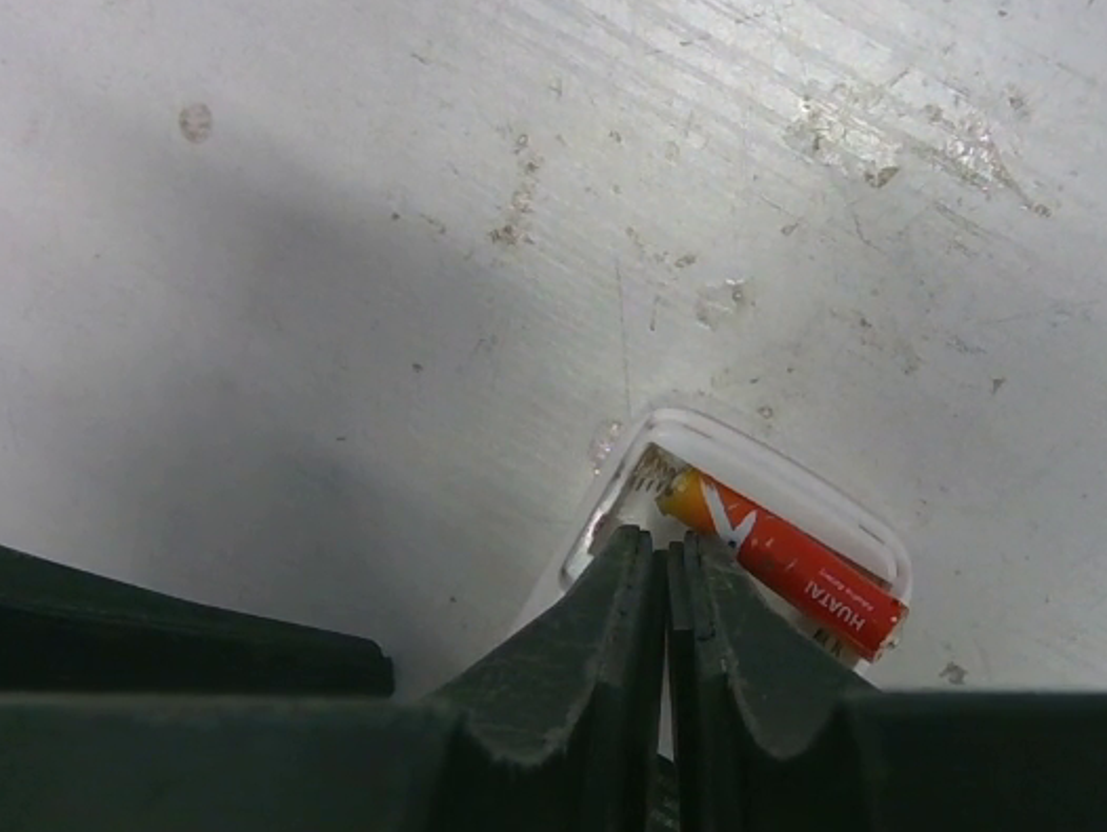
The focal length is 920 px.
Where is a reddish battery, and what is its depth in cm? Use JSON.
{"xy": [804, 571], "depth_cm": 14.4}
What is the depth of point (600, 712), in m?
0.083
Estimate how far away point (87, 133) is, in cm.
16.6
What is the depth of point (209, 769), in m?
0.032
